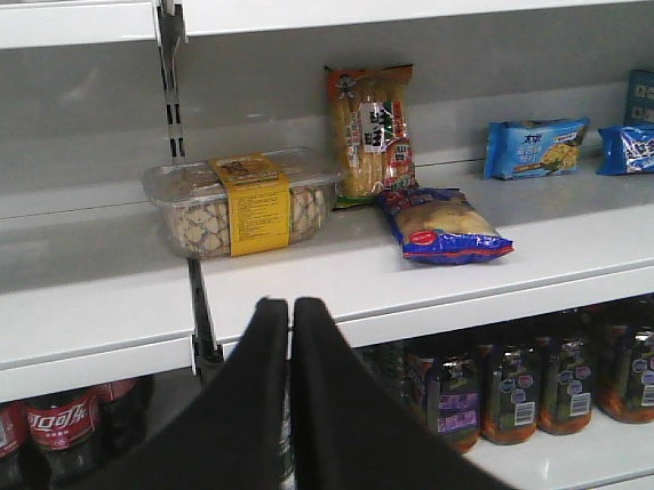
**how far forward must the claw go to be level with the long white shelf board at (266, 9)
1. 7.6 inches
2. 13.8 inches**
2

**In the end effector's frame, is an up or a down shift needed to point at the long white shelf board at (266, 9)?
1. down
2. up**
2

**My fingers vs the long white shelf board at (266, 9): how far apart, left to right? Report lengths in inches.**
Left 0.6 inches

